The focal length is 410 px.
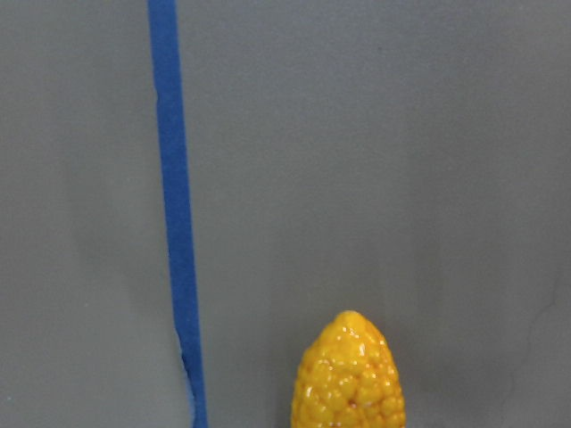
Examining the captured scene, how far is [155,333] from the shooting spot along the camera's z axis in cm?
16.1

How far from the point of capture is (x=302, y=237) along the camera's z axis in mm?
151

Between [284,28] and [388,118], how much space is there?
47 millimetres

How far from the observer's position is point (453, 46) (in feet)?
0.452

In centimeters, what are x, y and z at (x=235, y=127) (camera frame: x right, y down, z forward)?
(-1.8, -3.1, 14.7)

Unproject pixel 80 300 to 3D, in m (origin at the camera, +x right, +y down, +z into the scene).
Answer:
(-0.080, 0.035, 0.161)

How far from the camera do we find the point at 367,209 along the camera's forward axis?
148 millimetres

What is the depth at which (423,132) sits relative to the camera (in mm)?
143

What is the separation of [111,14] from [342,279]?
125mm

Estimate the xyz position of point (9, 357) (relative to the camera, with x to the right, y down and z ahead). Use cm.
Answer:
(-11.3, 5.9, 16.7)

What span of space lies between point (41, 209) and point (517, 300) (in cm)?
18.1

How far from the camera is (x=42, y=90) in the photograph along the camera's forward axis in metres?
0.150

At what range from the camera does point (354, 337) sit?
131 mm

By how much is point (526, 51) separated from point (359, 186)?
0.071m

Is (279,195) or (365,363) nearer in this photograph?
(365,363)

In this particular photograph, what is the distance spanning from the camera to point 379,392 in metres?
0.126

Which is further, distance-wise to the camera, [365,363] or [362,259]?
[362,259]

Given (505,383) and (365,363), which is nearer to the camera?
(365,363)

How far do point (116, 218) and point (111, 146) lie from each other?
2.7cm

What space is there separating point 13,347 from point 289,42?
161 mm

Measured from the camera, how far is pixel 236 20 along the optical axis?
0.141 metres
